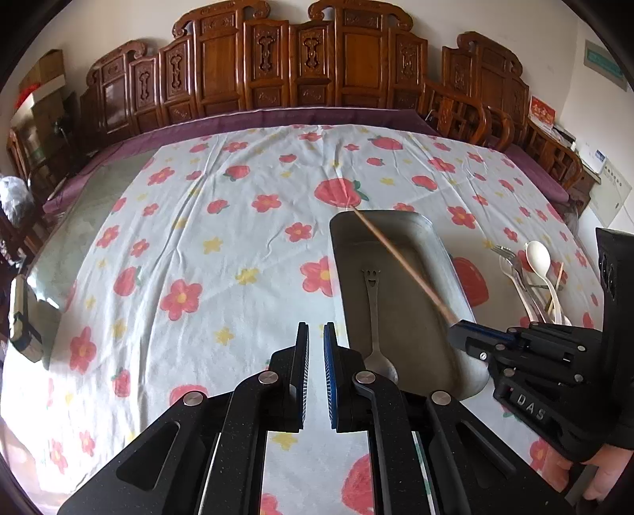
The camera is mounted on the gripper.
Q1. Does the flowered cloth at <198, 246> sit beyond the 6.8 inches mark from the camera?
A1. Yes.

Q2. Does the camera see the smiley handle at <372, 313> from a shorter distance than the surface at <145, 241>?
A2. Yes.

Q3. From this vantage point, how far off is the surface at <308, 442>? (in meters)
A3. 0.172

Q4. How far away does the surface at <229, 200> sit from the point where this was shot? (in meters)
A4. 0.358

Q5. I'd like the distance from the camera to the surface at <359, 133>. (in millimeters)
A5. 522

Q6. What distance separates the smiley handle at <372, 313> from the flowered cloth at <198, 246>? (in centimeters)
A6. 23.7

